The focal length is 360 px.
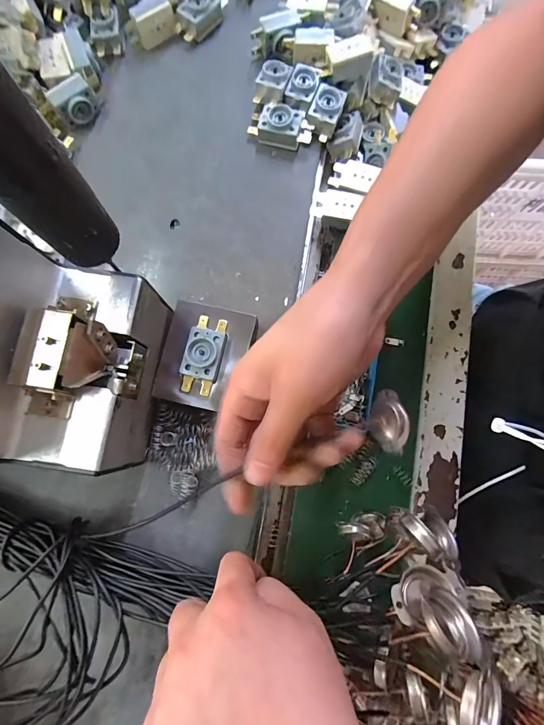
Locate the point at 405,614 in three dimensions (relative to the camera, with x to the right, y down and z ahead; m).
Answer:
(0.061, 0.116, 0.168)

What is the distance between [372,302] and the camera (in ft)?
0.638

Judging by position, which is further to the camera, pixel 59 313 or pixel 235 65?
pixel 235 65

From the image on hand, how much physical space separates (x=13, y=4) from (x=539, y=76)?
414 millimetres

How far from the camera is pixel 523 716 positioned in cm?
66.4

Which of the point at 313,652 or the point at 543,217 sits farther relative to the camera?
the point at 543,217

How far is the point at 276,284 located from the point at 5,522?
26.8cm

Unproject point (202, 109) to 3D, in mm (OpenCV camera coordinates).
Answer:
(-68, -245, 352)

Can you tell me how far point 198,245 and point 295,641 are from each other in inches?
11.50

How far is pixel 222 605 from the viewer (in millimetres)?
172

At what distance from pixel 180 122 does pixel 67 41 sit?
0.382 ft

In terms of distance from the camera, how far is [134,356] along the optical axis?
0.788ft

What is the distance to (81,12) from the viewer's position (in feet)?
1.130

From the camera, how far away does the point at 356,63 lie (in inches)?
12.75

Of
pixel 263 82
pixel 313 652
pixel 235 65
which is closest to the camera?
pixel 313 652

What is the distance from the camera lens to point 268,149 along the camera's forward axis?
0.341m

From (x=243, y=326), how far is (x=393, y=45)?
336 millimetres

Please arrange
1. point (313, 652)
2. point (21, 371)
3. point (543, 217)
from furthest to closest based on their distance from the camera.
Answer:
1. point (543, 217)
2. point (21, 371)
3. point (313, 652)

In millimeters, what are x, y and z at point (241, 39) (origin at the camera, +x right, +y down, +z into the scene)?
(-30, -326, 368)

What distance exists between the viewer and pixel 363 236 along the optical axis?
188 millimetres

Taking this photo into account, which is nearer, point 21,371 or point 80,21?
point 21,371

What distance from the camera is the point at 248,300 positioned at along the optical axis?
0.316 metres

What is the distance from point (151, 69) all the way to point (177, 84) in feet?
0.097
